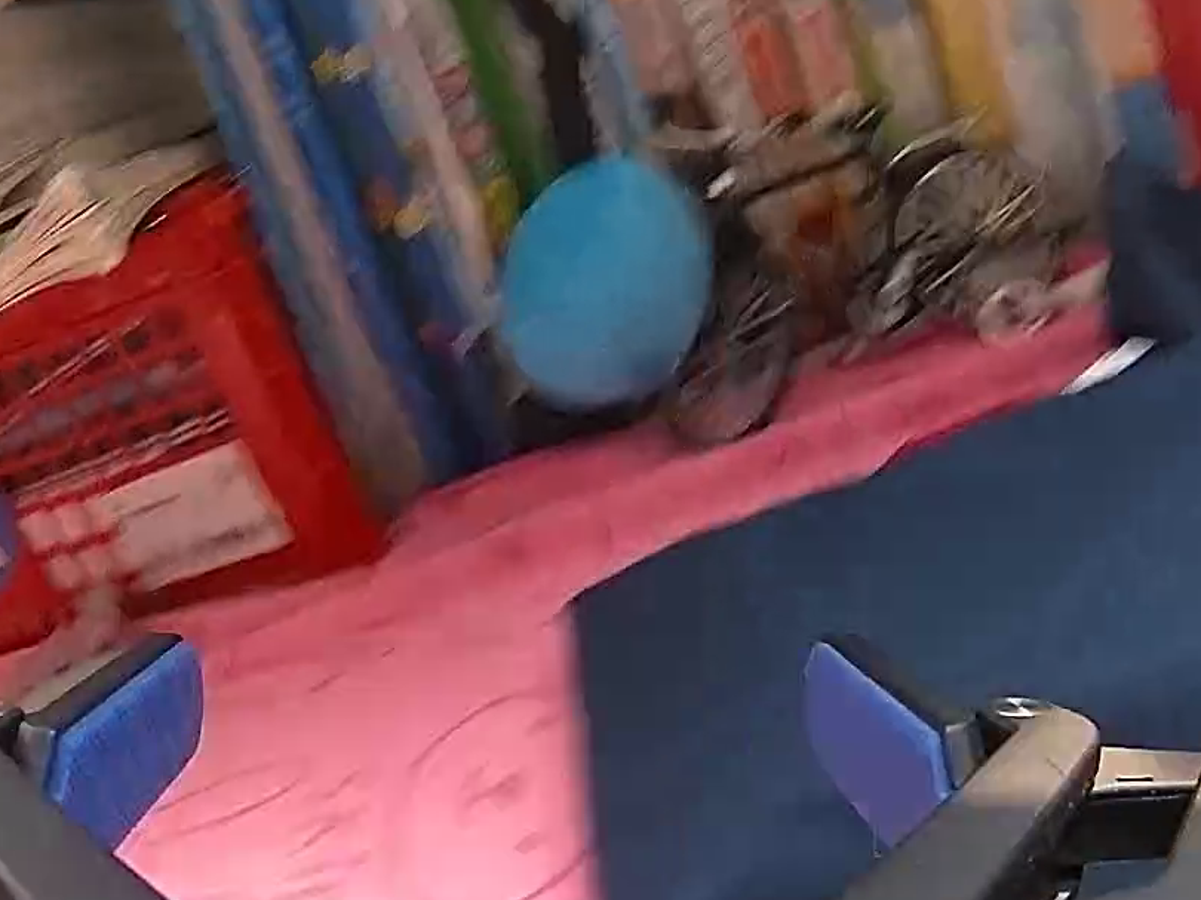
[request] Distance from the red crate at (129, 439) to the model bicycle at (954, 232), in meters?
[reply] 0.294 m or so.
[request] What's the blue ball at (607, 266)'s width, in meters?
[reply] I'd put it at 0.065 m.
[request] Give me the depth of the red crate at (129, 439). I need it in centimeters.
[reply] Close to 36.9 cm.
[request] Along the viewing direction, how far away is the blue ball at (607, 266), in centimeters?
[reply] 33.0 cm or so.
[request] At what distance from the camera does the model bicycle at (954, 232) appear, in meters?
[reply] Approximately 0.360 m.
